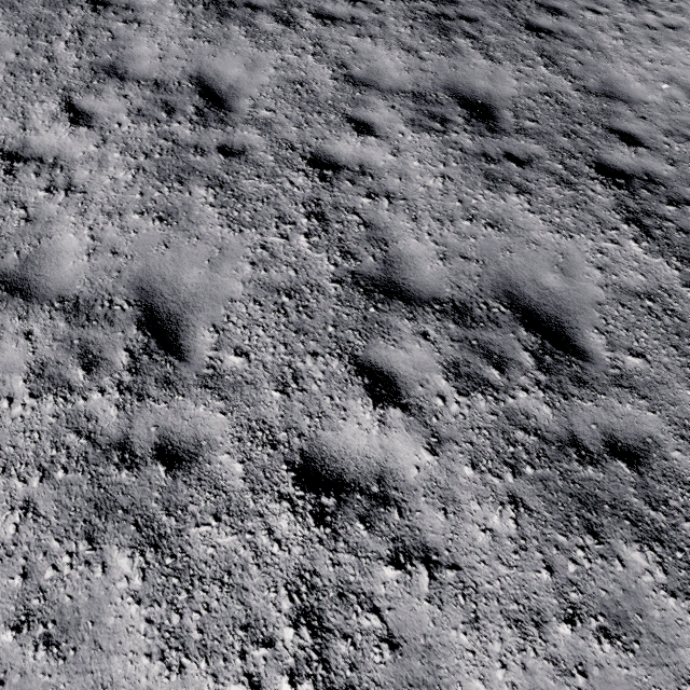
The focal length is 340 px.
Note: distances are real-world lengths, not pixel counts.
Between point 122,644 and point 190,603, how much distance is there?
52 centimetres

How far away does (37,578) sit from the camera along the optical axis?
271 centimetres

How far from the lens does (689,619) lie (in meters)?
2.62

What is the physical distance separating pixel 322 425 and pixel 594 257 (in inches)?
153

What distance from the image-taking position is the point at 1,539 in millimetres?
2820

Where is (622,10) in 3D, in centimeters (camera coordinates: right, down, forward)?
(585, -705, 727)

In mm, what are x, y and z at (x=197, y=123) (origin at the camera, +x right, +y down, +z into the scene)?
(-2193, -3301, 5141)

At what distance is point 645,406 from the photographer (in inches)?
134

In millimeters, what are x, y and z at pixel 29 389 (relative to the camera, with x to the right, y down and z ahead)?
(-3064, 435, 3352)

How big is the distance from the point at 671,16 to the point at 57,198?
11.8 meters

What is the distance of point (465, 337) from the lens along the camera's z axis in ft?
12.1

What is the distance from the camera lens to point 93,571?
274 centimetres

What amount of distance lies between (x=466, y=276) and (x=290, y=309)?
2.09 meters

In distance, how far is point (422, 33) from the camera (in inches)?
256

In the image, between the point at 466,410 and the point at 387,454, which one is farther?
the point at 466,410

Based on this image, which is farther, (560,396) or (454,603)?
(560,396)

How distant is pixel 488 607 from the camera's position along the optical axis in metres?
2.64

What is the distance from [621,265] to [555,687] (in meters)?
4.26

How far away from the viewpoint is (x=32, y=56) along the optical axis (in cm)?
566

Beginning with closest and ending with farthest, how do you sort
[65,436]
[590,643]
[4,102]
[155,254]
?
[590,643] < [65,436] < [155,254] < [4,102]

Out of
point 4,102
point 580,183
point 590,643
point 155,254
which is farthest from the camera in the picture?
point 4,102

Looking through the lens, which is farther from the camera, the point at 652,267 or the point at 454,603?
the point at 652,267

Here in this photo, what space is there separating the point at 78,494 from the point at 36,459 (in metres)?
0.54
